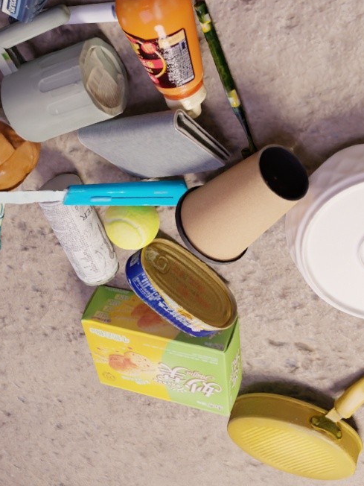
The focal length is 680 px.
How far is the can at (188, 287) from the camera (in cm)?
85.1
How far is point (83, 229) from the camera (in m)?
0.83
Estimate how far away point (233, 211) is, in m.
0.65
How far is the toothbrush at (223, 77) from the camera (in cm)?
65.9
